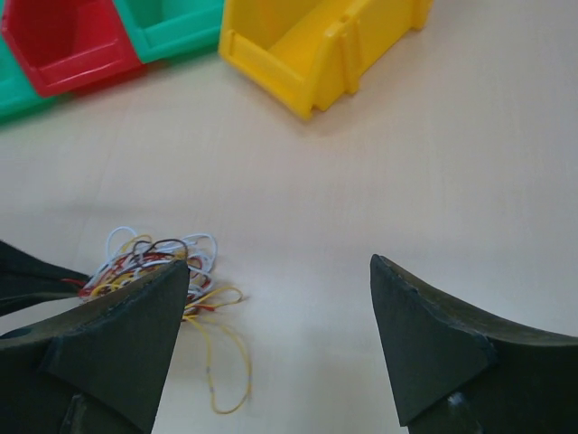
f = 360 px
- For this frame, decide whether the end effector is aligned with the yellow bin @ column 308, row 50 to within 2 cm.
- No.
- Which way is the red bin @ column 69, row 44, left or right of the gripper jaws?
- Left.
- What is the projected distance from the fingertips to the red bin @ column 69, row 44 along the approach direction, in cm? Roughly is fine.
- 36 cm.
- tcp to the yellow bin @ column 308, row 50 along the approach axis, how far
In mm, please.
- 267 mm.
